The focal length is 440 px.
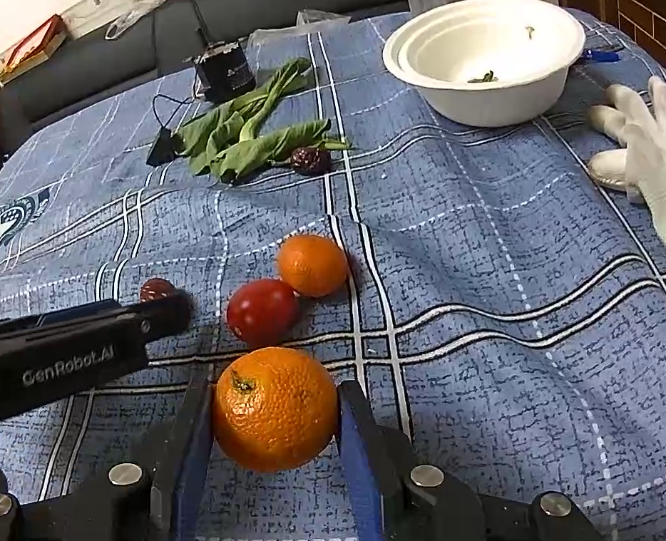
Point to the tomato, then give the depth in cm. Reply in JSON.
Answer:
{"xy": [263, 311], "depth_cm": 18.5}

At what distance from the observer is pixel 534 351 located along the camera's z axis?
15.8 cm

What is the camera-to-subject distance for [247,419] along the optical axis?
10.2 centimetres

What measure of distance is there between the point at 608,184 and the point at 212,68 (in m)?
0.38

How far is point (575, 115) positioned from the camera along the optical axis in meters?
0.26

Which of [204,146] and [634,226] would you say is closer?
[634,226]

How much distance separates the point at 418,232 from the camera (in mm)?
224

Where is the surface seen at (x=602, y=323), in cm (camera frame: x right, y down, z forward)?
(10.8, 2.0, 15.0)

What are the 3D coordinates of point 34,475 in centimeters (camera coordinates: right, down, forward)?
(-14.5, 10.4, 16.3)

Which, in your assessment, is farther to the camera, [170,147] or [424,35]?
[170,147]

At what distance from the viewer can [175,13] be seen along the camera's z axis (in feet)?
3.59

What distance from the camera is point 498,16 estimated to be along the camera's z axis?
29.5 cm

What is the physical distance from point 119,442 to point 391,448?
0.14 metres

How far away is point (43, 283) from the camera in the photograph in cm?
25.7

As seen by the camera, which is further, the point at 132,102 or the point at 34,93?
the point at 34,93

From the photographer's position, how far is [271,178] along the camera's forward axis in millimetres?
297

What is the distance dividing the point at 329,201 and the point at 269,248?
0.05 m
